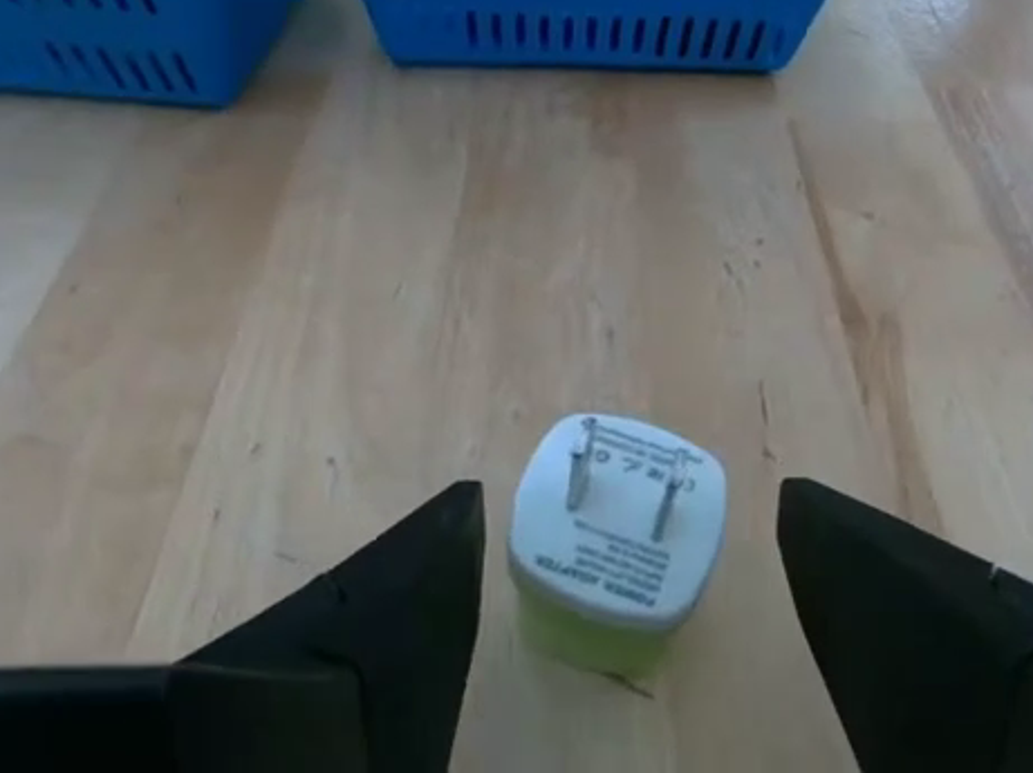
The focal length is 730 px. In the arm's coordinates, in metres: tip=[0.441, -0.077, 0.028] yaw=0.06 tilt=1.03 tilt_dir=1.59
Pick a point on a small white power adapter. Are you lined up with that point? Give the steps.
Small white power adapter: at (617, 523)
Going straight down, the gripper lands at: (629, 503)
Gap right in the picture ~ -0.002 m
Gap up in the picture ~ -0.005 m
Picture right, in the arm's axes = (cos(yaw), sin(yaw)) = (cos(0.06), sin(0.06)) = (0.998, 0.060)
Picture up, in the arm's axes = (-sin(yaw), cos(yaw)) = (-0.060, 0.998)
Move = gap right * picture right + gap up * picture up = -0.002 * (0.998, 0.060) + (-0.005) * (-0.060, 0.998) = (-0.002, -0.005) m
New position = tip + move = (0.441, -0.077) + (-0.002, -0.005) = (0.439, -0.082) m
Length of the move = sqrt((-0.002)**2 + (-0.005)**2) = 0.005 m
Lined up (within 0.02 m)? 0.005 < 0.02, so yes
